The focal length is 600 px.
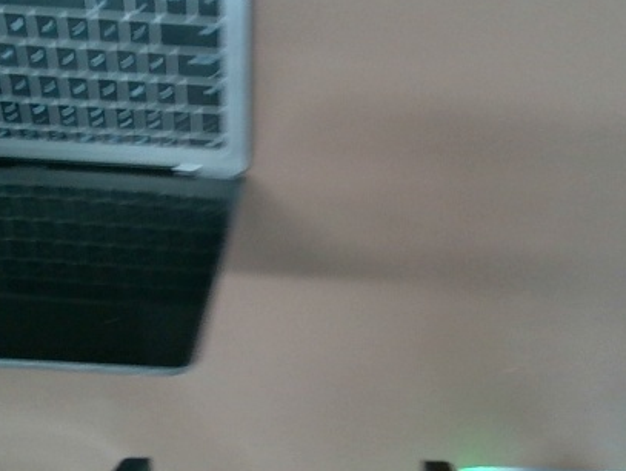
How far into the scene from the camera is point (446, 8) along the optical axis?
0.385m

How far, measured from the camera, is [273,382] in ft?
1.698

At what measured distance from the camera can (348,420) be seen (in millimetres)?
538

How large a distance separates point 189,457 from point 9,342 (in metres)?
0.344

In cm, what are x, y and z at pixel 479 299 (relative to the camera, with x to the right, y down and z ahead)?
(13.5, 5.2, 47.9)

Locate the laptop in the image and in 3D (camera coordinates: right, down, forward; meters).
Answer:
(34, 128), at (-0.189, -0.072, 0.412)

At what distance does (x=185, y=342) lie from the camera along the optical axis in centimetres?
26.4

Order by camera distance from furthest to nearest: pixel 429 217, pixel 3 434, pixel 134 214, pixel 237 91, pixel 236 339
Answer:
pixel 3 434
pixel 236 339
pixel 429 217
pixel 237 91
pixel 134 214

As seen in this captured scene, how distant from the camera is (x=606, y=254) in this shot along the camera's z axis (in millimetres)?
462

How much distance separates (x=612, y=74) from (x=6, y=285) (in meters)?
0.394

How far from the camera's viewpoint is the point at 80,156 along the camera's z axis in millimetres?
421

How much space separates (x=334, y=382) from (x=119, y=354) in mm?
292

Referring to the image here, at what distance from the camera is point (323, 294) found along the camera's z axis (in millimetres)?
478

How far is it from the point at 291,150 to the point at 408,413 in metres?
0.267

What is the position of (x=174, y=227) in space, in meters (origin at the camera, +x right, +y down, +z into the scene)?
(-0.083, -0.005, 0.360)

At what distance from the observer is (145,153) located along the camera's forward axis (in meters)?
0.420

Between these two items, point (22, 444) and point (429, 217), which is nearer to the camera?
point (429, 217)
